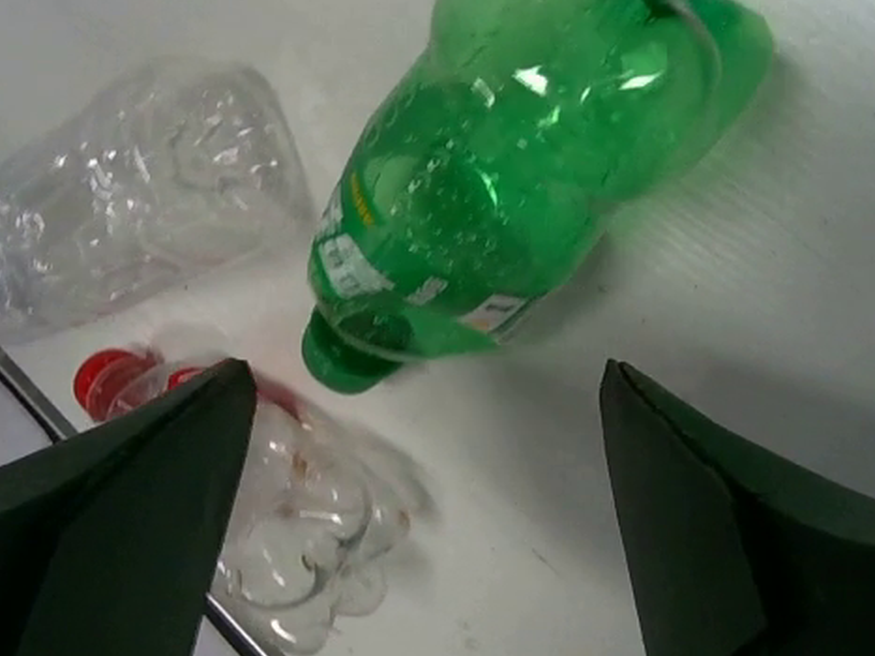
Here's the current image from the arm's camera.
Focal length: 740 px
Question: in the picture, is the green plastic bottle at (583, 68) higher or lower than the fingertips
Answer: higher

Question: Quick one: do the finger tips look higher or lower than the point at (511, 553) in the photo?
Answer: higher

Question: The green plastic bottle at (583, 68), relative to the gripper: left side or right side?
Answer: right

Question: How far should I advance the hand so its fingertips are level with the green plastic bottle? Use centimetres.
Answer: ~2.7 cm

